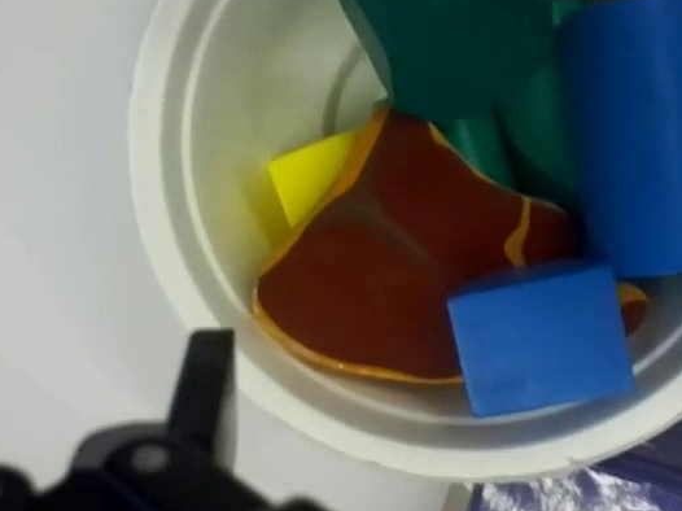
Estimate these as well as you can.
Does the square-faced blue block surpass 8 centimetres in width? Write 1 for yes and 0 for no.
0
What is the depth value of the white bowl? No need to be exact.
around 22 centimetres
How far do you reckon the square-faced blue block at (542, 341) is from the white bowl at (161, 113)? No need to be exact.
around 10 centimetres
What depth would a depth sensor at the camera report for the square-faced blue block? No need to be exact.
around 22 centimetres
